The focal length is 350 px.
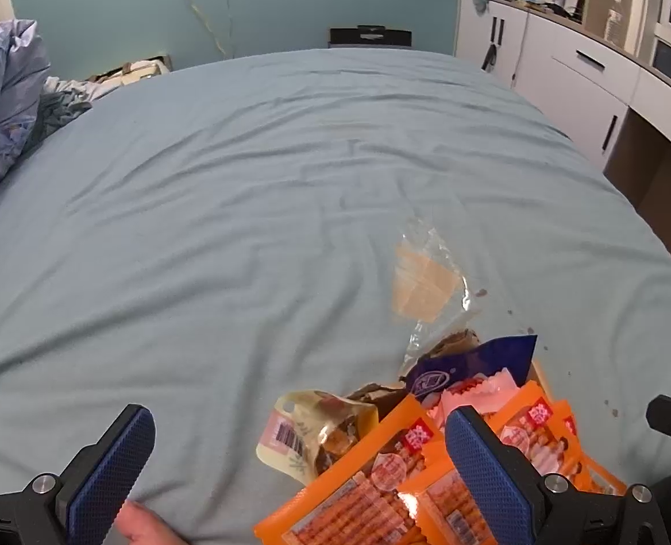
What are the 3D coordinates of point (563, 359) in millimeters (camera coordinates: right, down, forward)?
(220, 76, 281)

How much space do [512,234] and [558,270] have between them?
0.070 meters

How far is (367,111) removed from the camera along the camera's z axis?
58.5 centimetres

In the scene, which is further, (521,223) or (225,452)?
(521,223)

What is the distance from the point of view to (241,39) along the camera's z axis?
151.9 centimetres

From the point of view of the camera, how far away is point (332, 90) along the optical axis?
0.655 m

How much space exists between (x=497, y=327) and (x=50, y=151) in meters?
0.899

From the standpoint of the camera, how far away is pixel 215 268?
339mm

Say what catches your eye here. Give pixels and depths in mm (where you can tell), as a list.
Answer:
- clear wrapper [423, 283]
- dark blue bag [471, 366]: 204 mm
- beige pouch [311, 432]: 177 mm
- light blue bed sheet [219, 212]: 398 mm

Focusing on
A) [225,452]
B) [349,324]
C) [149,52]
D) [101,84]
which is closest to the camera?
[225,452]

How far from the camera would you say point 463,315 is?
192 millimetres

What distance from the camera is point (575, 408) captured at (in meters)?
0.248

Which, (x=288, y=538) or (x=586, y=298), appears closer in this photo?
(x=288, y=538)

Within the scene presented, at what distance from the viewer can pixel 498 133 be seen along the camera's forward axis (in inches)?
22.09

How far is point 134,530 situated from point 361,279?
0.284m

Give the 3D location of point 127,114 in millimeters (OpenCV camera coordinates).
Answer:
(-458, -376, 653)

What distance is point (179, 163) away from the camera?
0.475 metres

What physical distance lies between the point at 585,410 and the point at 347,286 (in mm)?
258
